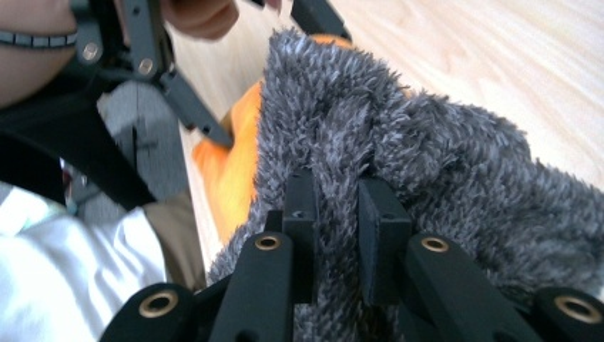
From where the picture was taken, the orange toy at <231, 167> is about 0.144 m away.
In the depth comparison of the surface at <87, 83> and the surface at <66, 201>, the closer one is the surface at <87, 83>.
Comparing how far the surface at <576, 26> and the surface at <70, 178> are from the camera, the nearer is the surface at <576, 26>.
Between the surface at <469, 234> and the orange toy at <231, 167>, the distance is 0.100 m.
